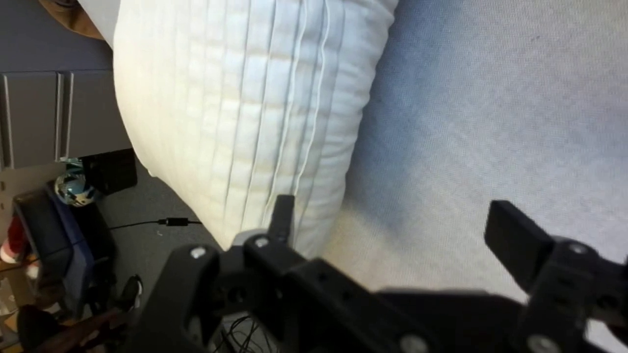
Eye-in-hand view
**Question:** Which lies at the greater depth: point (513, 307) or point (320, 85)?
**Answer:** point (320, 85)

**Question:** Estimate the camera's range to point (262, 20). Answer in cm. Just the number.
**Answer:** 19.5

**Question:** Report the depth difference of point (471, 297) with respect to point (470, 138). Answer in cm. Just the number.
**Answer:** -17.9

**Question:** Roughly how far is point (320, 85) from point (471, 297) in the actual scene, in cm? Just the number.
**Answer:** 14.7

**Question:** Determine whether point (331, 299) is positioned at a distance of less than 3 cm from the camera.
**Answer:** no

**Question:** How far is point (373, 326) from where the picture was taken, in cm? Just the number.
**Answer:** 7.4

